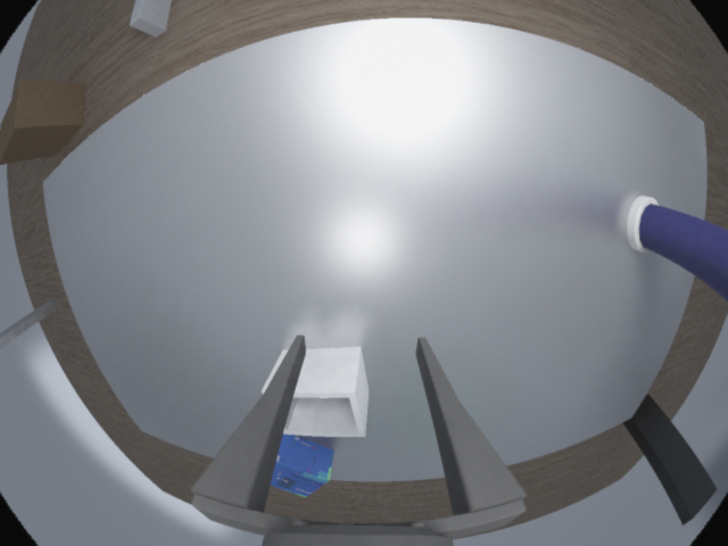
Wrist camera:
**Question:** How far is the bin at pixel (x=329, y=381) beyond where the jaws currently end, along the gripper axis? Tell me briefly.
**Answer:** Around 3.0 inches forward.

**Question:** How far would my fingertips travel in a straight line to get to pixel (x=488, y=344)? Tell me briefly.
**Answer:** Something like 9.6 inches.

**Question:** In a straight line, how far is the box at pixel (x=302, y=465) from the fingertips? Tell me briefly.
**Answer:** Something like 14.9 inches.

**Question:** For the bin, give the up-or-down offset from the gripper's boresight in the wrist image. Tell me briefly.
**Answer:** A correction of 4.3 inches down.

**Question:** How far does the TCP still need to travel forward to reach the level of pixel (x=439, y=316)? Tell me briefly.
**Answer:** 5.4 inches from the fingertips.

